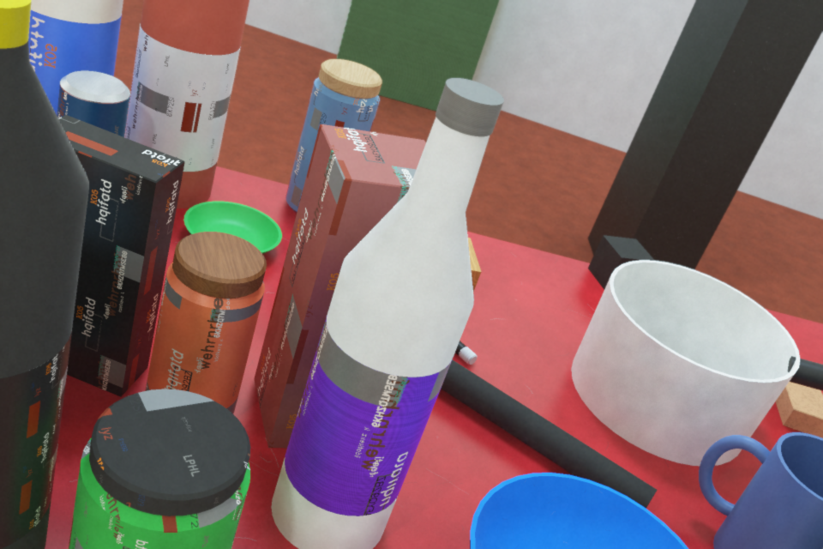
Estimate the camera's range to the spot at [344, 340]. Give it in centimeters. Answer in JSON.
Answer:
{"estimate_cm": 49.0}
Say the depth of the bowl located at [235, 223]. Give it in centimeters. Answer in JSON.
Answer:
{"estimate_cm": 85.6}
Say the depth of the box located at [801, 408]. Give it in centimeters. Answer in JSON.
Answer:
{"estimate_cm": 84.0}
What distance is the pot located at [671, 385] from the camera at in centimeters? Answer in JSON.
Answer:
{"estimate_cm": 71.8}
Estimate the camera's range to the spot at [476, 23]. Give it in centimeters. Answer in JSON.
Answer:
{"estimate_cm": 354.7}
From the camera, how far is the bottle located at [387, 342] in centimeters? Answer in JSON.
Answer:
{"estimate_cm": 47.7}
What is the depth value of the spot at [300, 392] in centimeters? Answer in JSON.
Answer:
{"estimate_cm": 60.6}
